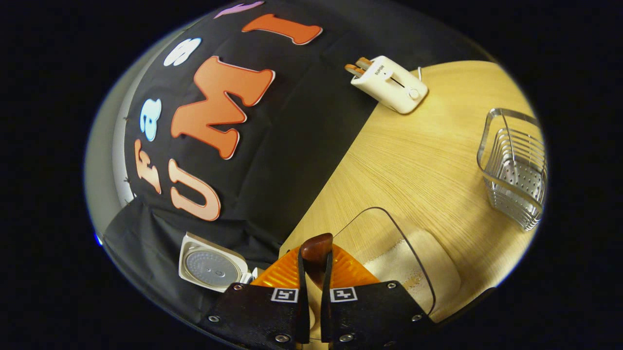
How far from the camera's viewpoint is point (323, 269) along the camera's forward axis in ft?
0.353

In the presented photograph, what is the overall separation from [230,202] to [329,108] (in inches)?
21.79

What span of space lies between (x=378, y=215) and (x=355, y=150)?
1.010ft

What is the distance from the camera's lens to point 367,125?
0.503 meters

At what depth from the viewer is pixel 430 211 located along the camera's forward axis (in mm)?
167

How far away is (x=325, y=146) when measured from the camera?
0.542 meters

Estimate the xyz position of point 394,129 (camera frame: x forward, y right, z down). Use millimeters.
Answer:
(351, 214, -149)

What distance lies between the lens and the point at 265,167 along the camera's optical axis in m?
0.537

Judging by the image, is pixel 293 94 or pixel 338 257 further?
pixel 293 94

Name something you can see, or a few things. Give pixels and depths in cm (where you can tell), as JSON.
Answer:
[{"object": "metal wire chopstick holder", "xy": [516, 180]}, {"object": "wooden spoon", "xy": [316, 243], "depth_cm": 10.9}, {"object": "white toaster", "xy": [389, 82], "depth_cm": 25.4}, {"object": "wooden table", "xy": [413, 155], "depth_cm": 25.2}]

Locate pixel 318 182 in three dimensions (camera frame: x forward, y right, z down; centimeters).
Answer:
(60.9, 1.9, 1.7)

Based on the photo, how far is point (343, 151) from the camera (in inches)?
22.32

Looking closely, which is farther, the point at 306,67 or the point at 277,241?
the point at 277,241

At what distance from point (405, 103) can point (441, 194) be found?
26.1 centimetres

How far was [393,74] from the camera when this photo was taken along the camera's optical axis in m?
0.236

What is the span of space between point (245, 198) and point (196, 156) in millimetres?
274

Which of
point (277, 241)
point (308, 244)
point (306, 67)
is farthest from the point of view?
point (277, 241)

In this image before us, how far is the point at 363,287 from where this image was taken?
6.4 centimetres
